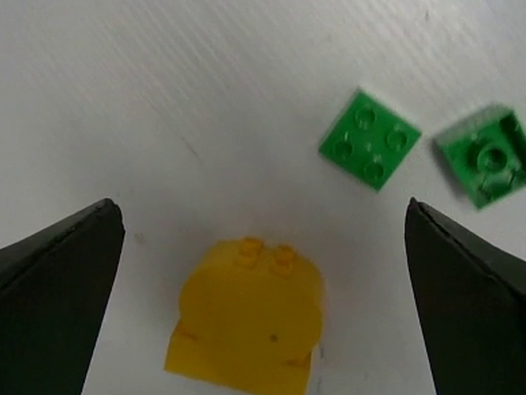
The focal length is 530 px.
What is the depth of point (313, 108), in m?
0.238
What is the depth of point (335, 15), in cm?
22.9
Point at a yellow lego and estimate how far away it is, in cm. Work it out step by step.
Location: (247, 333)
Edges: (231, 388), (268, 248)
Span in pixels = sqrt((268 - 231)^2 + (388 - 248)^2) = 145 px
True span ≈ 6.3 cm
Distance from the camera = focal length * true span / span in pixels = 530 * 6.3 / 145 = 23.0 cm
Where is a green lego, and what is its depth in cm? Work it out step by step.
Location: (370, 139)
Edges: (339, 120), (399, 163)
Span in pixels = sqrt((399 - 339)^2 + (163 - 120)^2) = 74 px
True span ≈ 3.1 cm
Distance from the camera = focal length * true span / span in pixels = 530 * 3.1 / 74 = 22.2 cm
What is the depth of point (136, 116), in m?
0.246
